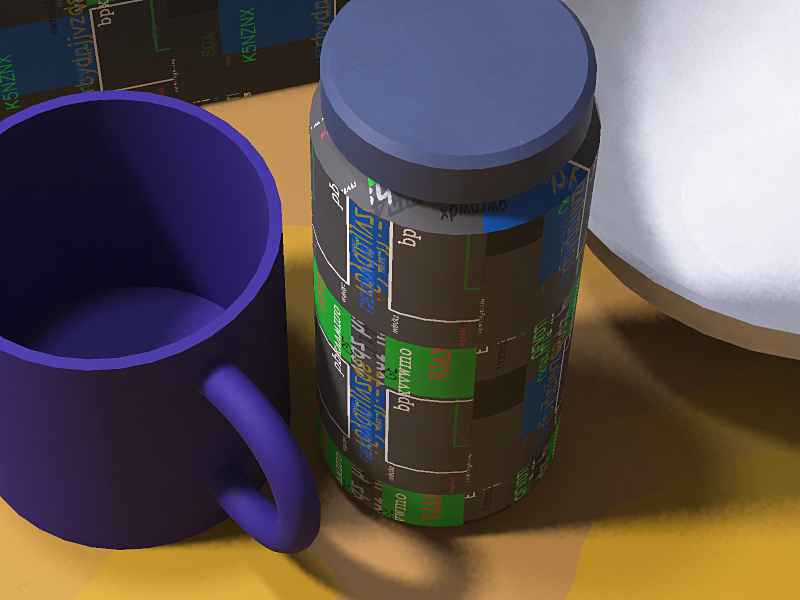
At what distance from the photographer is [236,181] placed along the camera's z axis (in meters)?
0.521

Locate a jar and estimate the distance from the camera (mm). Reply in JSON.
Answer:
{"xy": [448, 246], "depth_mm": 439}

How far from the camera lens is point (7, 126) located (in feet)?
1.673

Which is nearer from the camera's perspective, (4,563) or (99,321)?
(4,563)

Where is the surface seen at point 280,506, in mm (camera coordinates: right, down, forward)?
(-27, 47, 481)

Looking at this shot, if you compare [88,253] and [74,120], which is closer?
[74,120]

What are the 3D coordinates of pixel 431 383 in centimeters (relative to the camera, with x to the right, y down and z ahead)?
(0.7, 1.9, 48.1)

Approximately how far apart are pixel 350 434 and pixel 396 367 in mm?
42

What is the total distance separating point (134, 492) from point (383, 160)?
5.05 inches

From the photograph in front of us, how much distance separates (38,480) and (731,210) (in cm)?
21.1

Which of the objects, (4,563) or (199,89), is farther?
(199,89)

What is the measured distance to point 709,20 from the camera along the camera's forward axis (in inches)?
24.37

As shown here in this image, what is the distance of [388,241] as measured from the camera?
443 mm

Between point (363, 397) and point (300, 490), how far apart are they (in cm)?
3.1

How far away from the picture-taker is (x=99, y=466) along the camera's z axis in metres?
0.502

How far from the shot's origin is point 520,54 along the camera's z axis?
43.9cm

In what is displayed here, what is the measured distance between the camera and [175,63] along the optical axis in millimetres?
604

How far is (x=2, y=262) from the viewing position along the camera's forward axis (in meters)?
0.541
